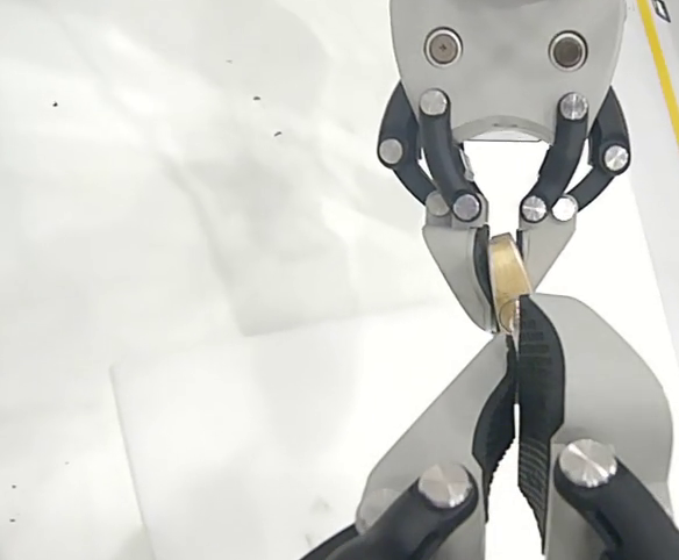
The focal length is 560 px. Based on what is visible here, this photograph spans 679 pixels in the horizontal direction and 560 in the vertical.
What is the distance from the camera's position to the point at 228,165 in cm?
32.6

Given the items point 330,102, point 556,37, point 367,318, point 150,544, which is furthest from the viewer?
point 330,102

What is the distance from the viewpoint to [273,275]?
31.4 centimetres

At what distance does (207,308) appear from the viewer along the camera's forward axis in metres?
0.30

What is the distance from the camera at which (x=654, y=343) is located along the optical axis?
0.43 m

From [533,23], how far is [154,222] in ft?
0.68

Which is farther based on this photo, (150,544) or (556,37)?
(150,544)

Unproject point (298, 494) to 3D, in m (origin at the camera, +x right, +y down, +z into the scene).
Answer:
(-0.020, 0.106, 0.279)

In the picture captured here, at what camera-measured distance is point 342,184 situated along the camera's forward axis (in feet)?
1.15

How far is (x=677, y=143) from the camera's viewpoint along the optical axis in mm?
2018

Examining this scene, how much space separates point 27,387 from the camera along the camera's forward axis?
259 mm

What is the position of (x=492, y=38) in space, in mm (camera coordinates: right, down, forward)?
(46, -73, 166)

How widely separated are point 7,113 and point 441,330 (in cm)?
24.2

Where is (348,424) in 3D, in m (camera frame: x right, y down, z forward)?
(0.005, 0.077, 0.300)

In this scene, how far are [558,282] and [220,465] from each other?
0.27 m

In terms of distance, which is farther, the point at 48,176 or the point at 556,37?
the point at 48,176

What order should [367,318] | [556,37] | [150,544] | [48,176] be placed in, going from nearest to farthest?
[556,37] → [150,544] → [48,176] → [367,318]

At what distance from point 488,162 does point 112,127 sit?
241 millimetres

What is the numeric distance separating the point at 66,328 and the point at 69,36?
150 mm

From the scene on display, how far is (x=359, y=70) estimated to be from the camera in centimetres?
38.5

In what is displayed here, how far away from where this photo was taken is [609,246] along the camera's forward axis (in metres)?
0.44

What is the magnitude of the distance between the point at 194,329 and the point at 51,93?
131 millimetres

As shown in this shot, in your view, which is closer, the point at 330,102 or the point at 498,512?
the point at 498,512
